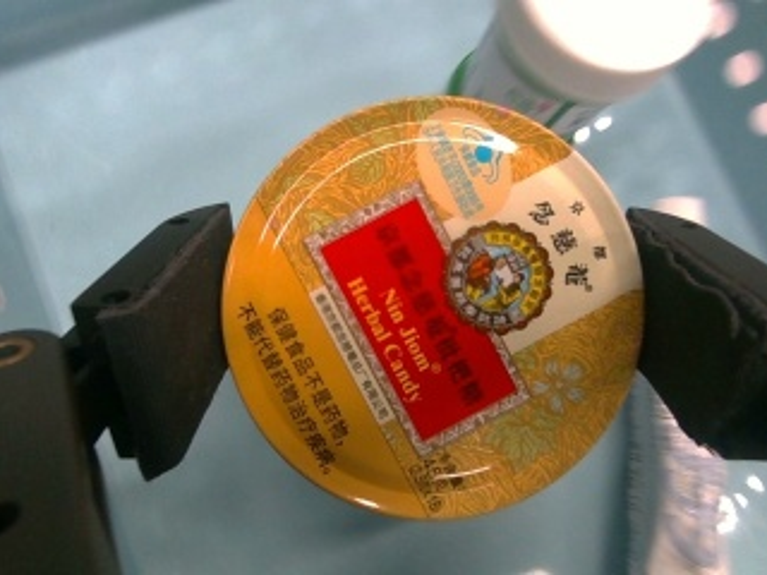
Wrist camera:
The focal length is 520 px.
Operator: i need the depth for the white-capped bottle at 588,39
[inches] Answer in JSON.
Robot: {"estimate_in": 3.8}
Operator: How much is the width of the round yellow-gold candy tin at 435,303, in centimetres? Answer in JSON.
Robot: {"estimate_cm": 6.4}
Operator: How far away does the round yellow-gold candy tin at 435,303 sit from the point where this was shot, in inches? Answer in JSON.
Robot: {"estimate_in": 3.1}
